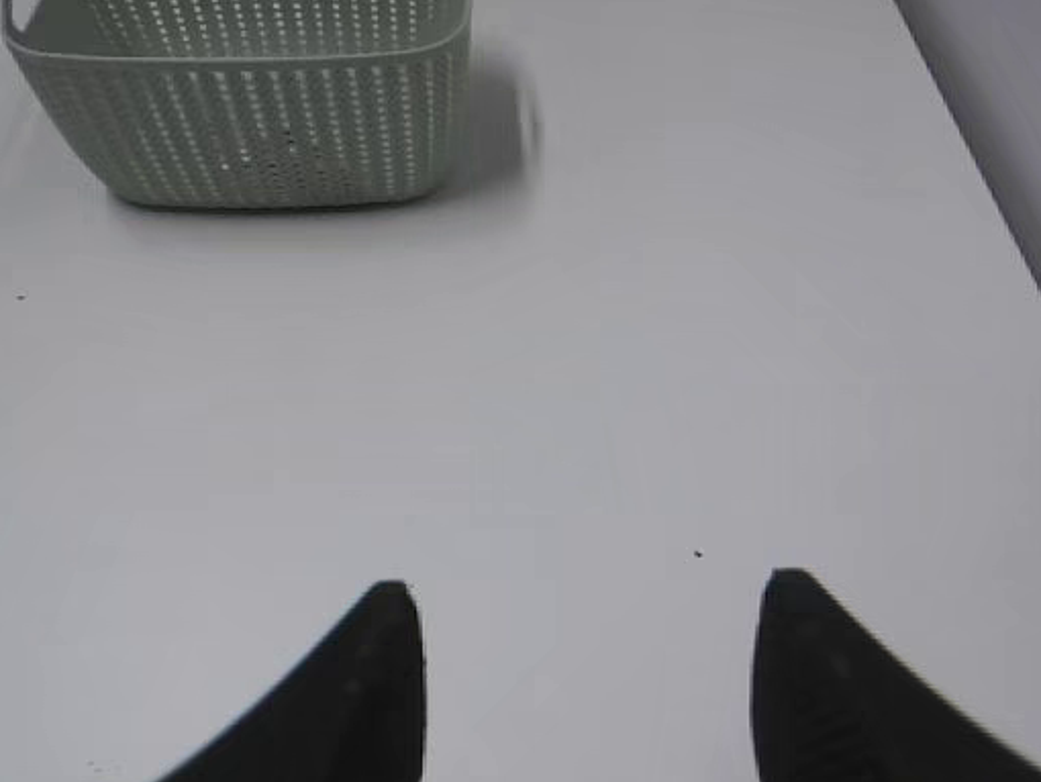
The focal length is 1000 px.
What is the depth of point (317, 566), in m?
0.38
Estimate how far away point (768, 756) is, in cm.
11.4
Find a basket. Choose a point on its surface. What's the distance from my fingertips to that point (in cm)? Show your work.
Where the fingertips would meet: pixel (594, 654), depth ≈ 12.1 cm
Basket: pixel (243, 117), depth ≈ 45.2 cm
Ahead = object depth − fingertip depth = 45.2 − 12.1 = 33.1 cm
Right of the fingertips ≈ -16.0 cm
Down from the fingertips ≈ -17.2 cm
Straight-line distance = √(ahead² + right² + down²) = √(33.1² + (-16.0)² + (-17.2)²) = 40.6 cm
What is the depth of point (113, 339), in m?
0.45
